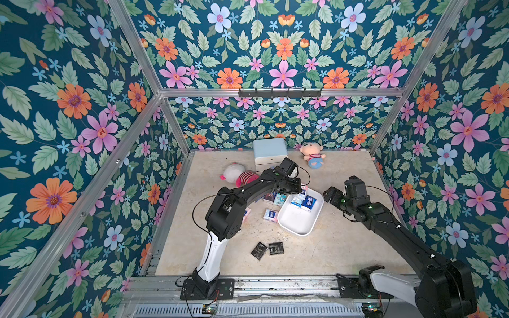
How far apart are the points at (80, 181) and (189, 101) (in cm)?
58.5
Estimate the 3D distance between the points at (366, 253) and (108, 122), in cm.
113.5
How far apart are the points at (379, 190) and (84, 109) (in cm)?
102.3
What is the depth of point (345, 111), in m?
1.06
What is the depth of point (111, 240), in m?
0.70
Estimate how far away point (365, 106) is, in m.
1.03
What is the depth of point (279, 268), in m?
0.80
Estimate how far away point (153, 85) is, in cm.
90.5
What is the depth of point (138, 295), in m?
0.74
